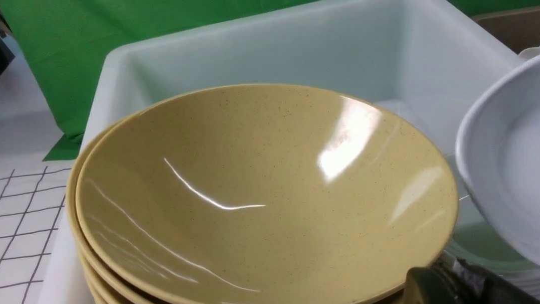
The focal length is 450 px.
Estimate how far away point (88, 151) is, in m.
0.28
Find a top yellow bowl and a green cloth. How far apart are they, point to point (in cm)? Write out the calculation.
Top yellow bowl: at (266, 194), depth ≈ 35.7 cm
Green cloth: at (68, 30), depth ≈ 59.2 cm
Difference in the image plane ≈ 33.4 cm
Depth difference = 59.2 − 35.7 = 23.5 cm
Straight-line distance = √(difference in the image plane² + depth difference²) = √(33.4² + 23.5²) = 40.8 cm
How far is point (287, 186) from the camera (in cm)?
35.6
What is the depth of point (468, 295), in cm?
10.1
